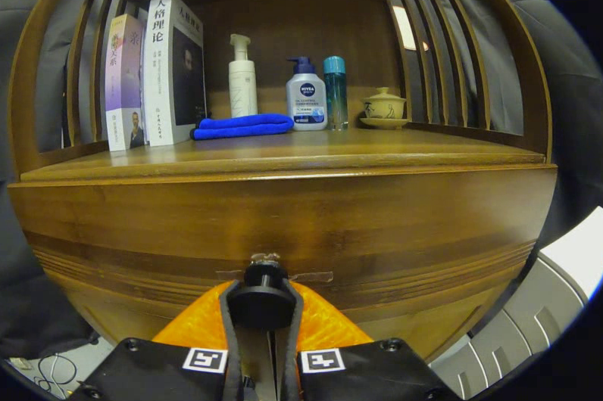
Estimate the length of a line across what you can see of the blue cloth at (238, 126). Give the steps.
Real span ≈ 13.3 cm
Opposite edges: (194, 130), (293, 122)
Span in the image = √((293 - 194)² + (130 - 122)²) = 99 px
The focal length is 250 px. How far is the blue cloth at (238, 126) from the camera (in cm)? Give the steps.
Distance from the camera = focal length × real span / span in the image = 250 × 13.3 / 99 = 33.6 cm
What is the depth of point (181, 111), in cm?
31.0
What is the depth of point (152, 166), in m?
0.152
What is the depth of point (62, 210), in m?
0.166
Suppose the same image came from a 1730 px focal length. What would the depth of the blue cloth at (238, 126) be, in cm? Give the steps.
Distance from the camera = focal length × real span / span in the image = 1730 × 13.3 / 99 = 232.4 cm
